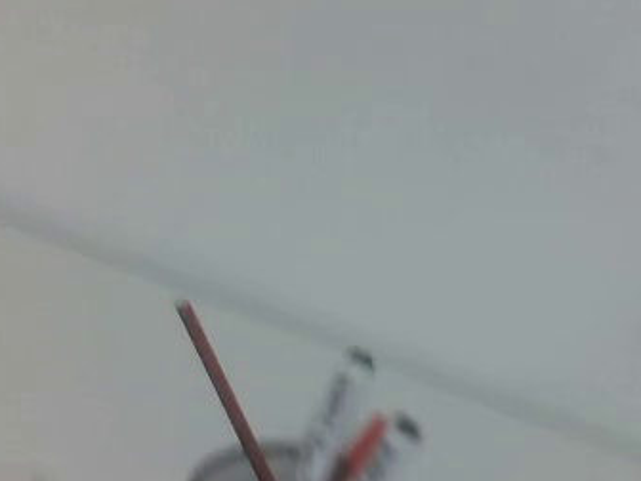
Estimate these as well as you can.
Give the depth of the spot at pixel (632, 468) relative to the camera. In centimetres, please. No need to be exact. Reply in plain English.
It's 77 cm away.
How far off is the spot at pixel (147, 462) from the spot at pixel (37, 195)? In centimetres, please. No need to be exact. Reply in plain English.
Straight line: 39 cm.
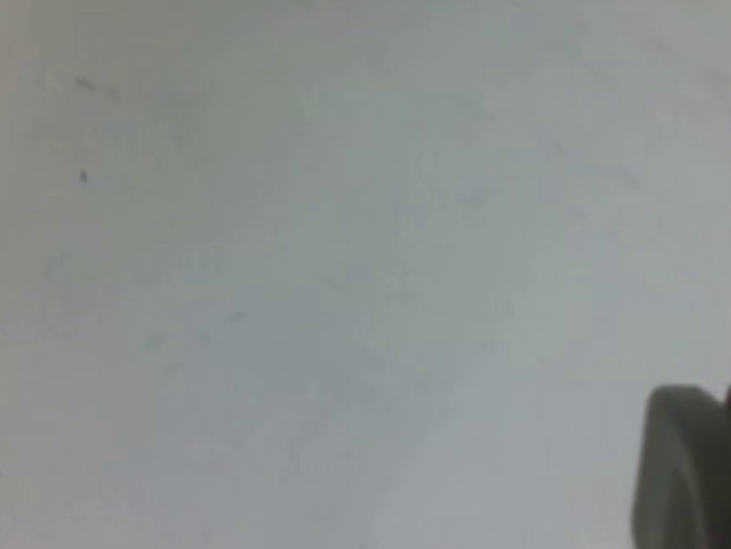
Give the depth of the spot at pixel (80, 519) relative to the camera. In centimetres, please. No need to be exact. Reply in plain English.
It's 30 cm away.
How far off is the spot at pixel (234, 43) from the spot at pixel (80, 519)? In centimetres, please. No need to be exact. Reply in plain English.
Straight line: 14 cm.
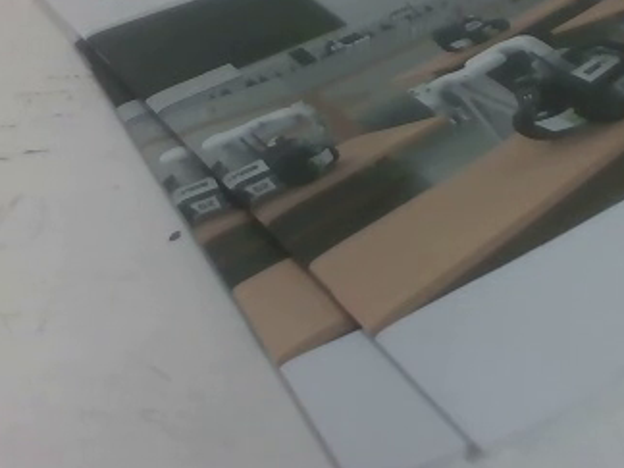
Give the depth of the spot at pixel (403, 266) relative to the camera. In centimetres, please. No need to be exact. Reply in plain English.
It's 33 cm away.
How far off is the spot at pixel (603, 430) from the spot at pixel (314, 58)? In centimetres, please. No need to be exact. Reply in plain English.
Straight line: 19 cm.
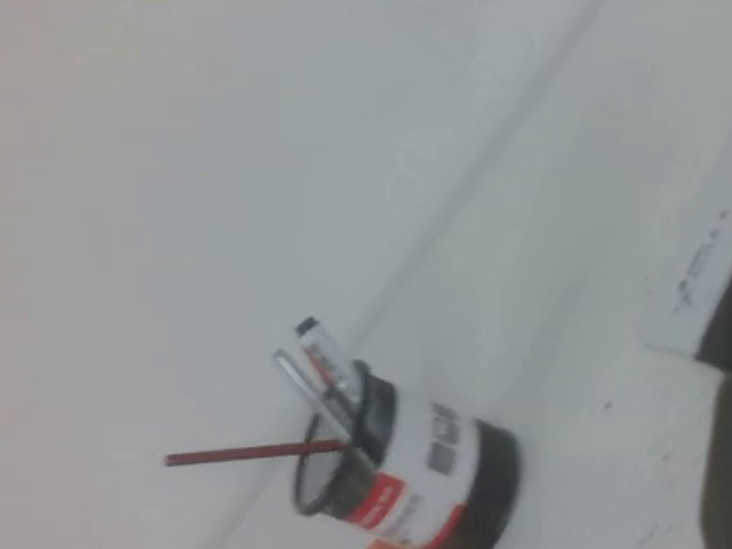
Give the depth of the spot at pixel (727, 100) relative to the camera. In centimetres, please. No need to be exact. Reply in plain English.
It's 55 cm away.
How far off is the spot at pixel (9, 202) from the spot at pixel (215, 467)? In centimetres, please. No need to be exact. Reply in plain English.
Straight line: 36 cm.
